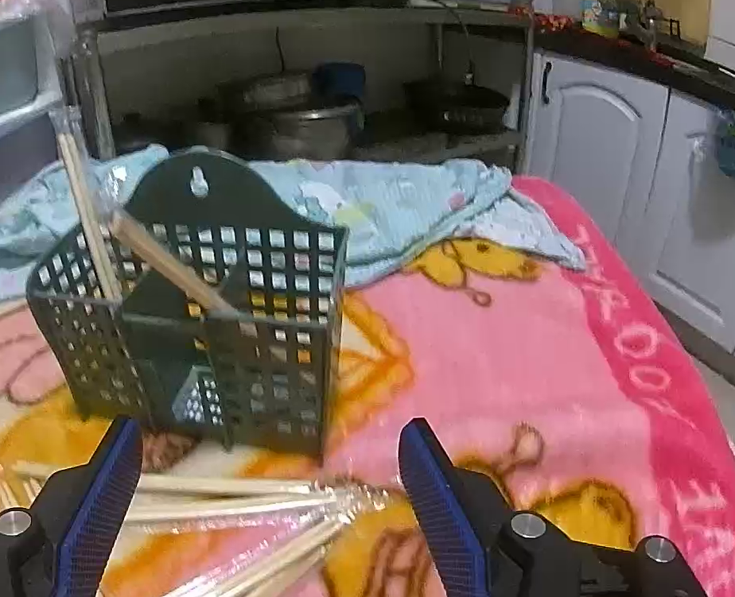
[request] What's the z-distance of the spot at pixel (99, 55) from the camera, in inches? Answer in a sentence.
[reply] The camera is separated from the spot at pixel (99, 55) by 23.0in.
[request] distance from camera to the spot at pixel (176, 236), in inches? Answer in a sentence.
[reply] From the lens, the spot at pixel (176, 236) is about 11.2in away.
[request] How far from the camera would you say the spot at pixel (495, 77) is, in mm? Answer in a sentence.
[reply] In this image, the depth of the spot at pixel (495, 77) is roughly 1389mm.
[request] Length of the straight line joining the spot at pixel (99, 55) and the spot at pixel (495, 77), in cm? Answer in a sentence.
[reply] The 3D distance between the spot at pixel (99, 55) and the spot at pixel (495, 77) comes to 118.2cm.
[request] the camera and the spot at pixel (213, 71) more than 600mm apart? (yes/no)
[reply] Yes.
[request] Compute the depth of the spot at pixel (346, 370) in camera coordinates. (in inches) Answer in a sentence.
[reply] The z-distance from the camera to the spot at pixel (346, 370) is 13.7in.
